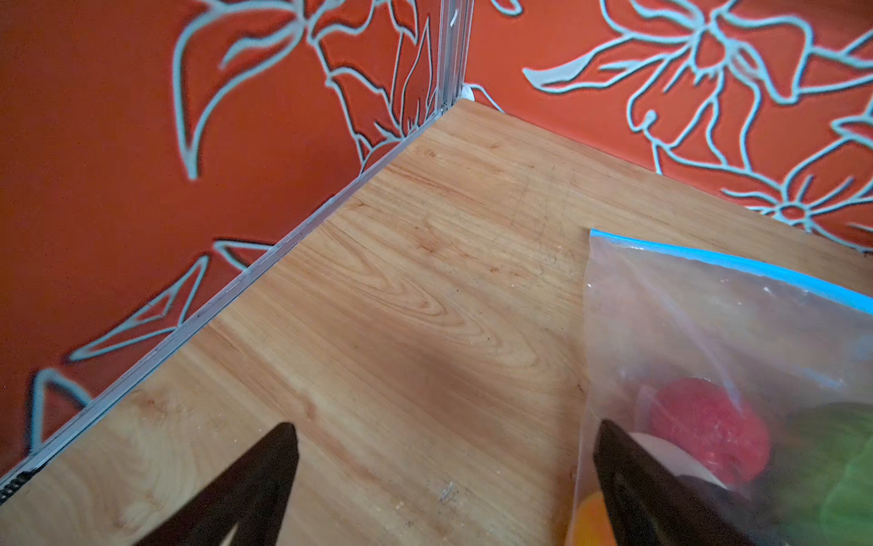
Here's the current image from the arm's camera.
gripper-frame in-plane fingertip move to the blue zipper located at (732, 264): right by 265 mm, then down by 38 mm
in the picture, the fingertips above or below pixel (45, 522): above
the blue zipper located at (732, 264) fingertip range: 323 mm
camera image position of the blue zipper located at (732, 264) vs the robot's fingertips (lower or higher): higher
